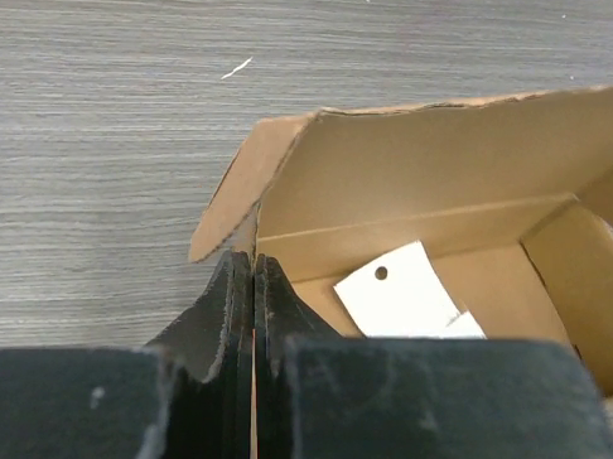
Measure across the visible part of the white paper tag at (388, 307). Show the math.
Physical span ≈ 4.8 cm
Endpoints: (357, 325), (439, 280)
Span in the image = √((439 − 357)² + (325 − 280)²) = 94 px
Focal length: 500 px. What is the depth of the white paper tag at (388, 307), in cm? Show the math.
Depth = focal length × physical span ÷ span in the image = 500 × 4.8 ÷ 94 = 25.5 cm
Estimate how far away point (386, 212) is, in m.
0.202
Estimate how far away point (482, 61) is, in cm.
33.6
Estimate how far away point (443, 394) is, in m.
0.033
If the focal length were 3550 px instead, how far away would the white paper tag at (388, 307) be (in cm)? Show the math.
Depth = focal length × physical span ÷ span in the image = 3550 × 4.8 ÷ 94 = 181.3 cm
